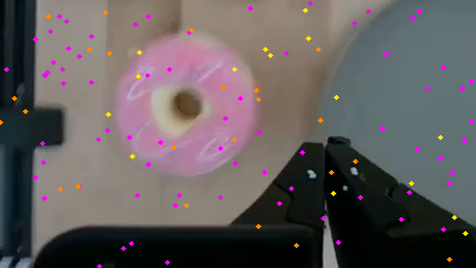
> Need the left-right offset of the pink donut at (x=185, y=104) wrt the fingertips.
0.074 m left
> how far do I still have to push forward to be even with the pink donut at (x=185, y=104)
~0.109 m
